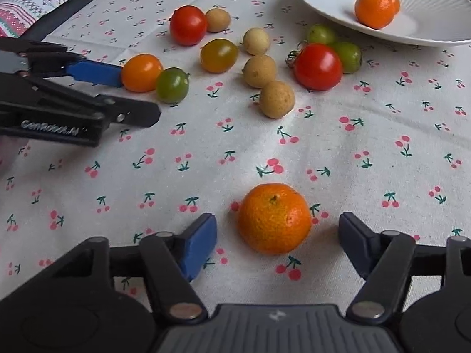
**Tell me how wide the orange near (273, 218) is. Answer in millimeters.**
36 mm

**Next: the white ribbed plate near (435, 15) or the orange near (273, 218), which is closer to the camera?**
the orange

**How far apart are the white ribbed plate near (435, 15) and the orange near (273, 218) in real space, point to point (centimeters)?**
30.6 cm

